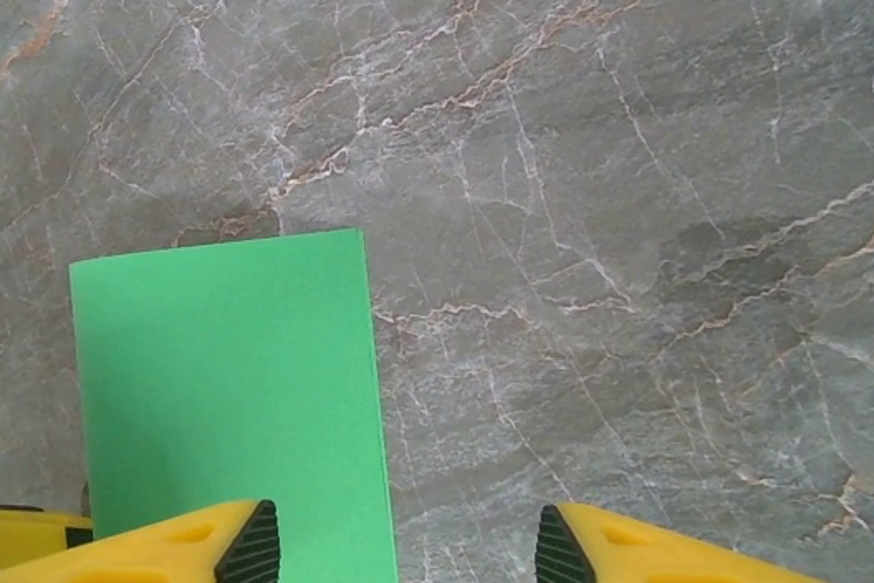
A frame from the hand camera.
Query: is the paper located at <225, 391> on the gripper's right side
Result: No.
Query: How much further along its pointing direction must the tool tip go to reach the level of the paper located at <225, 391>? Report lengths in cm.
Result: Roughly 7.0 centimetres.
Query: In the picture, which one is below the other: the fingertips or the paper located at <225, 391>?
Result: The fingertips.
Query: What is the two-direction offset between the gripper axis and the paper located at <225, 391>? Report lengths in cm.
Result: Left by 4.7 centimetres, down by 2.6 centimetres.
